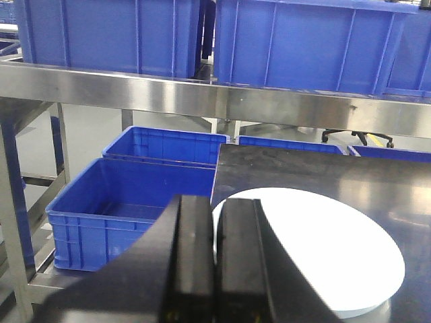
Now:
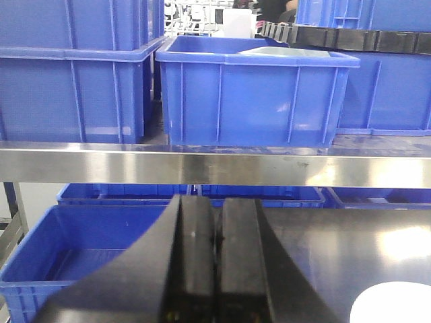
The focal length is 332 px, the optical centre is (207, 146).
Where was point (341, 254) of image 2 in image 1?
[385, 189]
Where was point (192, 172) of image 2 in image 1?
[236, 107]
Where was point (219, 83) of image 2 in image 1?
[273, 23]
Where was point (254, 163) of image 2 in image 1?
[301, 102]
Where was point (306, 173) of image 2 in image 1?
[353, 117]
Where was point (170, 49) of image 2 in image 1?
out of view
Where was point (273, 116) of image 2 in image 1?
[324, 61]
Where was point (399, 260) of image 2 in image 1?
out of view
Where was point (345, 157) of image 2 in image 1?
[397, 102]
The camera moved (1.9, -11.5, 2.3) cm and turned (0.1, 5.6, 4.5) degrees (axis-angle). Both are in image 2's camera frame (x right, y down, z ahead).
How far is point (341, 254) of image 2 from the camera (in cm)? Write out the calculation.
Match in image 1: (385, 189)
Lens distortion: small
Corrected for the turn = (385, 189) rotated by (-0.1, -5.6, -4.5) degrees = (348, 175)
Disparity in y = 175 - 254 = -79 px
Pixels from centre = 175 - 146 = 29 px
Depth = (focal length × move down - pixels from centre × move ahead) / disparity = (332 × (-11.5) - 29 × 2.3) / (-79) = (-3818 - 66.7) / (-79) = -3884.7 / (-79) = 49.2 cm
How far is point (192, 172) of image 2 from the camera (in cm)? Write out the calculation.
Match in image 1: (236, 107)
Lens distortion: small
Corrected for the turn = (236, 107) rotated by (-0.1, -5.6, -4.5) degrees = (200, 107)
Disparity in y = 107 - 172 = -65 px
Pixels from centre = 107 - 146 = -39 px
Depth = (focal length × move down - pixels from centre × move ahead) / disparity = (332 × (-11.5) - (-39) × 2.3) / (-65) = (-3818 - (-89.7)) / (-65) = -3728.3 / (-65) = 57.4 cm
